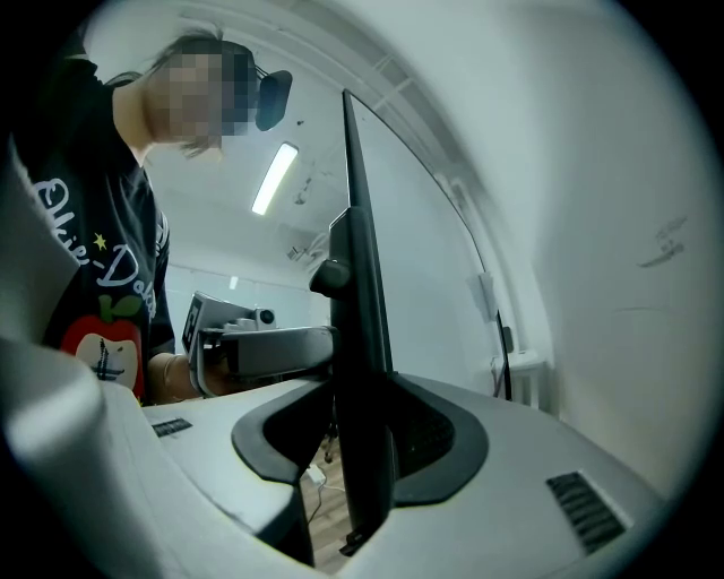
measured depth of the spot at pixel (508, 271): 1.41 metres.
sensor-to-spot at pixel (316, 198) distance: 2.66 metres.
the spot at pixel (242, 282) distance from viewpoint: 2.78 metres.
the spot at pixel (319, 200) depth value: 2.71 metres.
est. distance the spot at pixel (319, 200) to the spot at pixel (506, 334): 3.15 metres.
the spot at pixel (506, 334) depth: 1.23 metres.
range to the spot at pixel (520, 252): 1.31 metres.
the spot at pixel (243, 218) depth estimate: 2.97 metres.
